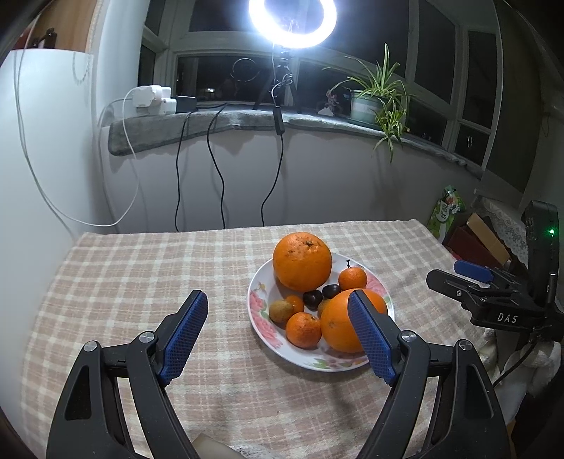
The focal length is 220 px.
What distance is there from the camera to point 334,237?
1.327 feet

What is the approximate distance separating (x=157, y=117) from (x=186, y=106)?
0.080 meters

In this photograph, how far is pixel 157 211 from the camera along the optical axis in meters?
0.511

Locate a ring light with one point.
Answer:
(291,21)

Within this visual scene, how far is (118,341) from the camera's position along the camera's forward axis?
0.588ft

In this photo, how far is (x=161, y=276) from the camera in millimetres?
275

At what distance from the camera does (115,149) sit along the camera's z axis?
0.372m

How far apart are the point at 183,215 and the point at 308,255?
0.422 meters

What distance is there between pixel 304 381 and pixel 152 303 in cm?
20.5

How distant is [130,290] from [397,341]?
0.308 m

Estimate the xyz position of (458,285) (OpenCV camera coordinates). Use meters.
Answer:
(0.146, 0.041, 0.127)

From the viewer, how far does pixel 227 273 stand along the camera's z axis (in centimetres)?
29.9

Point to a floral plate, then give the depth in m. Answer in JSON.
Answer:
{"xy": [261, 292], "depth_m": 0.247}

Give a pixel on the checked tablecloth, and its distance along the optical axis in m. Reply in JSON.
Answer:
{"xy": [141, 275], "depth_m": 0.269}

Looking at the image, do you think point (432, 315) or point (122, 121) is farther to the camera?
point (122, 121)

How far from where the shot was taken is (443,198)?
723 millimetres

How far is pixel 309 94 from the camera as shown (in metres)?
1.063

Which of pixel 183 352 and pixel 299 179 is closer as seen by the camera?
pixel 183 352

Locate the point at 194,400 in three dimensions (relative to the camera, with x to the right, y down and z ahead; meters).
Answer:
(-0.079, 0.156, 0.151)

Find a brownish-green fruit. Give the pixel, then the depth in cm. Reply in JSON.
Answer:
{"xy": [281, 311], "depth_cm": 22.0}

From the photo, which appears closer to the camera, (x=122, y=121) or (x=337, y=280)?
(x=337, y=280)
